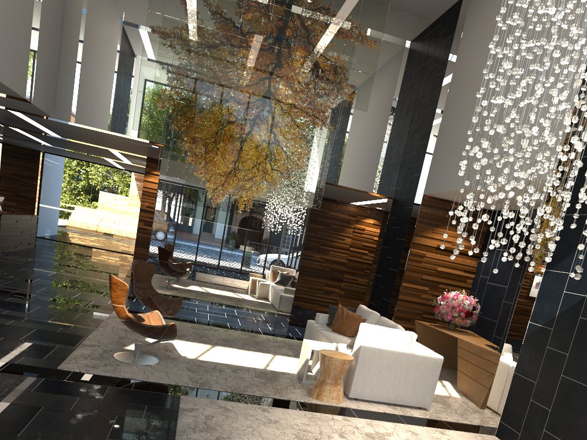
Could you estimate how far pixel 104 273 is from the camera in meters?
11.9

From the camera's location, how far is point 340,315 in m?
7.54

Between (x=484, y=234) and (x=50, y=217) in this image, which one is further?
(x=50, y=217)

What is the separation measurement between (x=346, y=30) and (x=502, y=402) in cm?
630

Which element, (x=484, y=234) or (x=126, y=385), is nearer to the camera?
(x=126, y=385)

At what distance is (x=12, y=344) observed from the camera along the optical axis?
5.09 m

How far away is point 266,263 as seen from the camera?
955cm

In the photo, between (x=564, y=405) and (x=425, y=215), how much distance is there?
15.2 ft

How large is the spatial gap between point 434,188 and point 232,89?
354 cm

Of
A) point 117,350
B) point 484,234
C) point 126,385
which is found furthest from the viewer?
point 484,234

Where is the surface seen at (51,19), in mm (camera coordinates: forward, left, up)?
(8416, 3636, 2906)

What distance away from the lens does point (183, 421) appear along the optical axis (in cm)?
389

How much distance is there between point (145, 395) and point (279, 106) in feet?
18.4

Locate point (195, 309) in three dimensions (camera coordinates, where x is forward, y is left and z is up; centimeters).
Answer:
(931, 186, -165)

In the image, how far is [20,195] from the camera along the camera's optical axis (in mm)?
16971

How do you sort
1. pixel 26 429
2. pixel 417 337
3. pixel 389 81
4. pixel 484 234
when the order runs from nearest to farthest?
pixel 26 429
pixel 417 337
pixel 484 234
pixel 389 81

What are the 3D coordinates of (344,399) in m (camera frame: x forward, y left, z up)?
(5.38, -0.59, -2.00)

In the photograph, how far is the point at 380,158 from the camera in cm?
994

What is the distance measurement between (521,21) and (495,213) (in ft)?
17.6

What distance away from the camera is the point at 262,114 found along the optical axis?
863 centimetres

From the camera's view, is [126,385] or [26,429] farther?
[126,385]

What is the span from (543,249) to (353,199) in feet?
22.2

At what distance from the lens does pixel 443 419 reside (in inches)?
210
